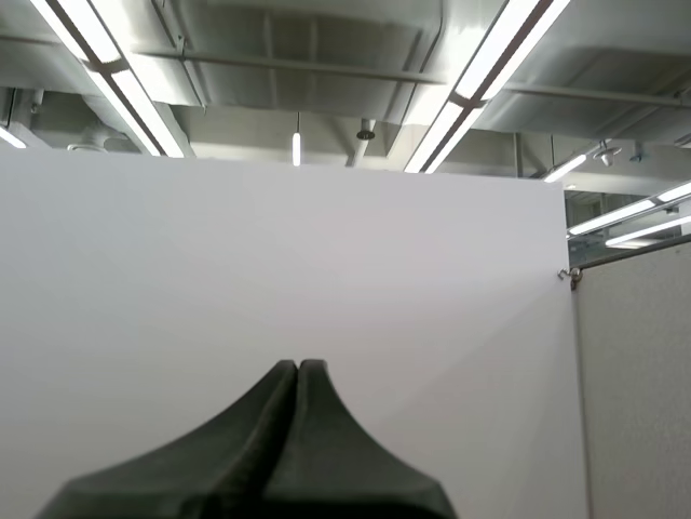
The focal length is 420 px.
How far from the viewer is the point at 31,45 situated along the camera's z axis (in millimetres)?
2215

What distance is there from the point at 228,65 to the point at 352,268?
7.039 ft

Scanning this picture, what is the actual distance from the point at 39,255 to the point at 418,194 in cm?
56.0

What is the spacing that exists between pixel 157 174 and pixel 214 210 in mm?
102

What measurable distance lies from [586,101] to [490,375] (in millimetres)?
2572

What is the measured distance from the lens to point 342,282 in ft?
2.035

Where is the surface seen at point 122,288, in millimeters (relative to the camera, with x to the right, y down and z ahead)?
(-318, 34, 587)

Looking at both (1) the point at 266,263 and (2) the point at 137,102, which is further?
(2) the point at 137,102

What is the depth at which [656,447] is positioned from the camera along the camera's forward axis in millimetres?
503

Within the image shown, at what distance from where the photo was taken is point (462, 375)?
616 mm

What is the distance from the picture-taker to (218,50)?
87.11 inches

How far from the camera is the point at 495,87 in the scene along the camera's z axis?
7.015ft

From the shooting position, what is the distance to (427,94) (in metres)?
2.553

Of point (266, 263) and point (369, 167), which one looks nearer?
point (266, 263)

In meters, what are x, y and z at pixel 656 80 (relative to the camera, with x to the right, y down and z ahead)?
(1.759, -1.043, 2.360)

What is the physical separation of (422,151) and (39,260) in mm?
2639

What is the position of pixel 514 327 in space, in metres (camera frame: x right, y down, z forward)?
(0.254, 0.097, 0.638)

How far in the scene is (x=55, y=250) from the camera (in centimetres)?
58.8

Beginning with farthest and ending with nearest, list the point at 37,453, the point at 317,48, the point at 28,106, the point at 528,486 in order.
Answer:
the point at 28,106
the point at 317,48
the point at 528,486
the point at 37,453

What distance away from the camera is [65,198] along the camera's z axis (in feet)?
1.975

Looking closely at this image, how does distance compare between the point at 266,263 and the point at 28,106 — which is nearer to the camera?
the point at 266,263

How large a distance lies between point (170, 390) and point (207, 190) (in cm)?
29.0

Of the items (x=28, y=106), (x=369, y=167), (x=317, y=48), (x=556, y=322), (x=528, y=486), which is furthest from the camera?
(x=369, y=167)
